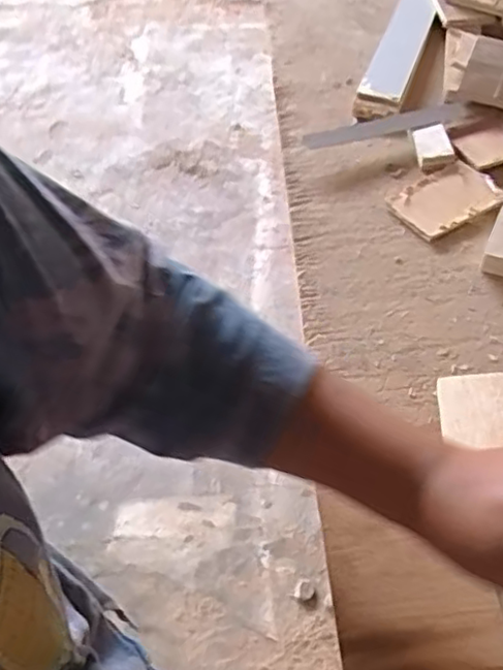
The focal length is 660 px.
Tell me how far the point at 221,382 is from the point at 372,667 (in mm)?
185

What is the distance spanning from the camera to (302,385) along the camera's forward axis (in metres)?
0.35

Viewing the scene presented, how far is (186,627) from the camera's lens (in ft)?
3.82

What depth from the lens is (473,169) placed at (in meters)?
0.61

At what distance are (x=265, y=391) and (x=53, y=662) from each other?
0.512 ft

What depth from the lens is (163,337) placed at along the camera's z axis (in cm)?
35.4

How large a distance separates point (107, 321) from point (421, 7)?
0.65 meters

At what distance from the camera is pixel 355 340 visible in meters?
0.52

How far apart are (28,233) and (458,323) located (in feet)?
1.10

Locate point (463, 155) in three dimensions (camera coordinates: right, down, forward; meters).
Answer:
(0.203, -0.166, 0.620)

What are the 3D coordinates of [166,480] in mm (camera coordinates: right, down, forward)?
(-154, 291, 1310)

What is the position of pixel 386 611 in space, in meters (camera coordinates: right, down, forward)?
(0.082, 0.168, 0.375)

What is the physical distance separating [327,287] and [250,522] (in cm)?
80.1

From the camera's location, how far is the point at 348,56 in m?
0.74

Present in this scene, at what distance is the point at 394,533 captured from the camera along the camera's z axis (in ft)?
1.32

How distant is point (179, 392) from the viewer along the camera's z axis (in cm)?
36.2

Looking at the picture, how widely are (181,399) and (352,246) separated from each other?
271mm

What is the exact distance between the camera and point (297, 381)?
1.160ft
